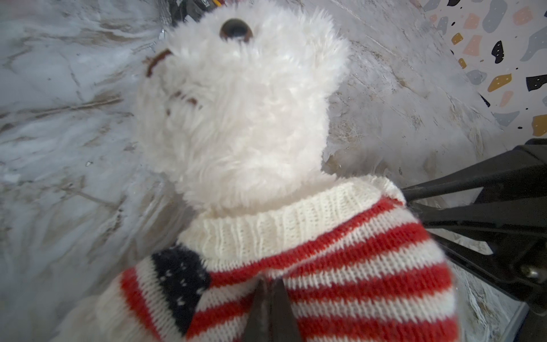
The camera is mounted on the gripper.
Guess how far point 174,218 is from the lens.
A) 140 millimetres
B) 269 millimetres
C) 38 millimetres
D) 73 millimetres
A

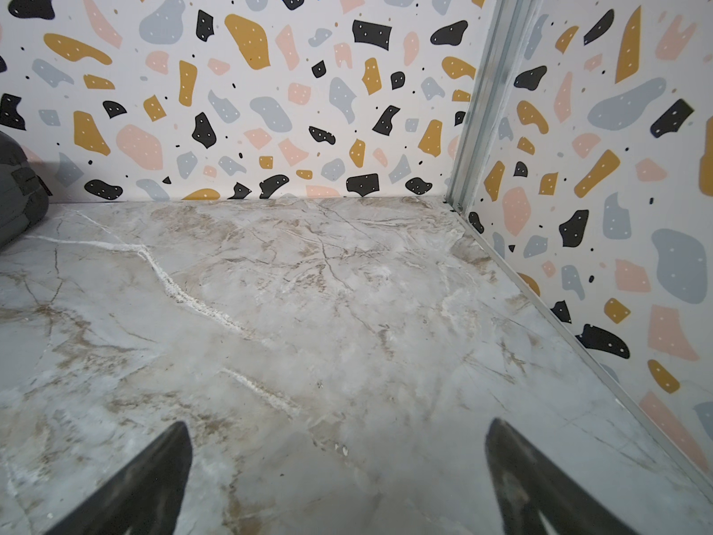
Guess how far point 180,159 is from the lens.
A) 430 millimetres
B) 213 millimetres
A

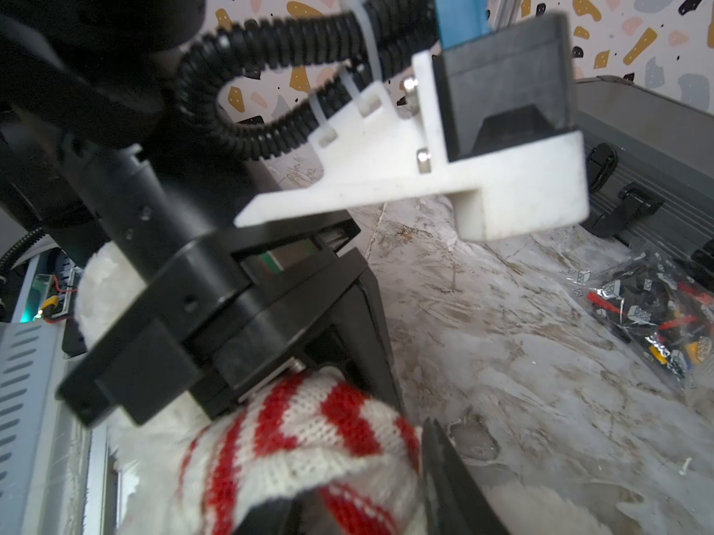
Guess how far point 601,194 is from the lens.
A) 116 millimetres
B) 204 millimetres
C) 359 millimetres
C

